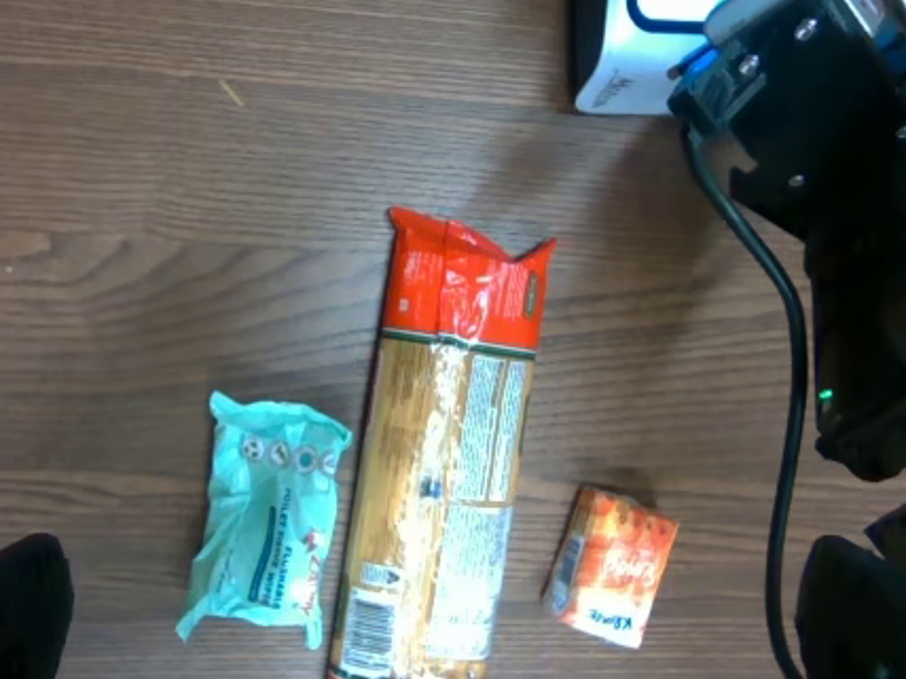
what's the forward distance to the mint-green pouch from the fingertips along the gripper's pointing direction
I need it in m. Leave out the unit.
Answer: 0.186
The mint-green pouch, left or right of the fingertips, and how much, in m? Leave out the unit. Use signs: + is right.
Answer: -0.082
